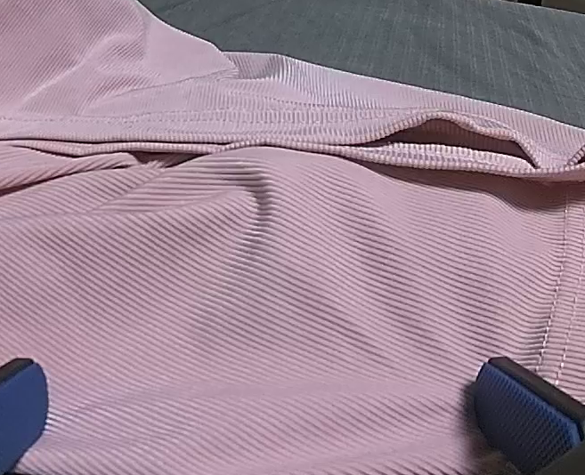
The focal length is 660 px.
Along the camera's viewing axis, the surface at (551, 271) is 181 millimetres out.
Seen from the camera, the surface at (109, 116) lies at a depth of 222 millimetres.
From where the picture was taken, the surface at (101, 383) is about 152 millimetres away.
The surface at (450, 406) lies at roughly 153 millimetres from the camera.
From the lens, the surface at (18, 422) is about 121 millimetres away.
